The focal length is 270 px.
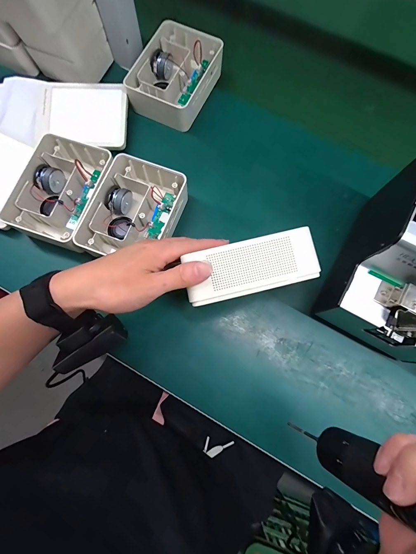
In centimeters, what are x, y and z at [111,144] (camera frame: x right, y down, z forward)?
(-14.2, -19.6, 40.0)

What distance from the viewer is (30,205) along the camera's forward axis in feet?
1.236

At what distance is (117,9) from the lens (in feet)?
1.261

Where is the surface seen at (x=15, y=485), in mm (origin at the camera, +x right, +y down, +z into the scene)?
(-163, 177, 230)

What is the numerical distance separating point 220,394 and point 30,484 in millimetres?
204

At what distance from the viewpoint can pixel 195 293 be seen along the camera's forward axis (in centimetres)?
27.2

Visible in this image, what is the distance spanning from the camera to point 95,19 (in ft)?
1.293

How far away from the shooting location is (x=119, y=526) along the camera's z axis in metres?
0.254

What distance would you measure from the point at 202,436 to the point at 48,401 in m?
0.372

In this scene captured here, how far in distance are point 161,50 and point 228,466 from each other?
0.659 meters

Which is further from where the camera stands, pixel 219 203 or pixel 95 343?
pixel 219 203

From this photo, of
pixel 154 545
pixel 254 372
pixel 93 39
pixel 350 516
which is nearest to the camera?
pixel 350 516

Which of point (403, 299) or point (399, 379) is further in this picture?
point (399, 379)

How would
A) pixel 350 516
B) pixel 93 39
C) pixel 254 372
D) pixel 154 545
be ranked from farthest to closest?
1. pixel 93 39
2. pixel 254 372
3. pixel 154 545
4. pixel 350 516

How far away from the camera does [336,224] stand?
1.302 feet

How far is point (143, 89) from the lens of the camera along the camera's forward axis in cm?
41.4

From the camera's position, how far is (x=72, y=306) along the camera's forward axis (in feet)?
0.802

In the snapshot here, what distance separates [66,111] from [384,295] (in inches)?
19.61

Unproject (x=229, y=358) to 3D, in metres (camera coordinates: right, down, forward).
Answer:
(0.028, 0.108, 0.356)

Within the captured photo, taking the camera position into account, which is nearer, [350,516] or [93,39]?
[350,516]

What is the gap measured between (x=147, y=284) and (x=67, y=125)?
1.071ft

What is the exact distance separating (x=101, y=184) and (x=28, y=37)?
0.262 meters

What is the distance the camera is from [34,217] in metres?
0.379
